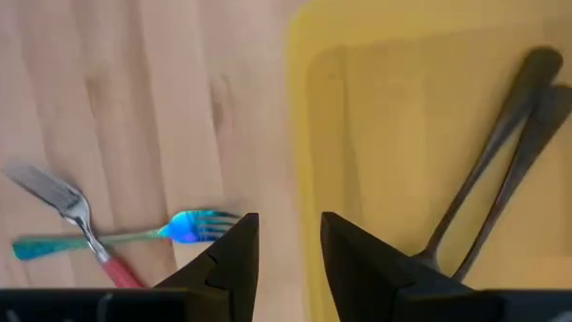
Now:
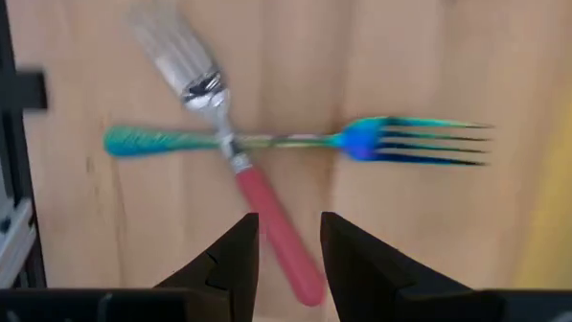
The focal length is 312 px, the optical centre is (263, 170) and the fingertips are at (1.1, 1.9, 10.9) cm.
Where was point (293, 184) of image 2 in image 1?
[145, 265]
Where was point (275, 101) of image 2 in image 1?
[122, 204]
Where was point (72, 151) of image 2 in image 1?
out of view
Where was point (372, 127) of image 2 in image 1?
[187, 218]
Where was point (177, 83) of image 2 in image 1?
[56, 205]
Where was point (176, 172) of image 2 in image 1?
[66, 266]
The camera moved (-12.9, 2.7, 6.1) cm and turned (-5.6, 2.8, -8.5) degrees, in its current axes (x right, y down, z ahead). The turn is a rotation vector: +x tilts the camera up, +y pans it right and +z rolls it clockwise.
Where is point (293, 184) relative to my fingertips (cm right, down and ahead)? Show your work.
Same point in image 1: (145, 265)
Lens distortion: small
Corrected for the turn = (145, 265) rotated by (5.6, -2.8, 8.5) degrees = (119, 215)
Parallax in x = 119 - 293 = -174 px
Pixels from centre = 119 - 263 = -144 px
Depth = (focal length × move right - pixels from centre × move ahead) / parallax = (312 × (-12.9) - (-144) × 6.1) / (-174) = (-4024.8 - (-878.4)) / (-174) = -3146.4 / (-174) = 18.1 cm
Right of the camera = (x - centre x) × depth / focal length = (293 - 263) × 18.1 / 312 = 1.7 cm
Down from the camera = (y - centre y) × depth / focal length = (184 - 170) × 18.1 / 312 = 0.8 cm
From the fingertips = (right, down, depth) - fingertips = (1.7, 0.8, 18.1) - (1.1, 1.9, 10.9) = (0.6, -1.1, 7.2) cm
Would the fingertips close on that exact spot? no
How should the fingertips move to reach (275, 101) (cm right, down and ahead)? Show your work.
Same point in image 1: (122, 204)
Lens distortion: small
Corrected for the turn = (122, 204) rotated by (5.6, -2.8, 8.5) degrees = (102, 151)
Parallax in x = 102 - 275 = -173 px
Pixels from centre = 102 - 263 = -161 px
Depth = (focal length × move right - pixels from centre × move ahead) / parallax = (312 × (-12.9) - (-161) × 6.1) / (-173) = (-4024.8 - (-982.1)) / (-173) = -3042.7 / (-173) = 17.6 cm
Right of the camera = (x - centre x) × depth / focal length = (275 - 263) × 17.6 / 312 = 0.7 cm
Down from the camera = (y - centre y) × depth / focal length = (101 - 170) × 17.6 / 312 = -3.9 cm
From the fingertips = (right, down, depth) - fingertips = (0.7, -3.9, 17.6) - (1.1, 1.9, 10.9) = (-0.4, -5.8, 6.7) cm
Would the fingertips close on that exact spot? no
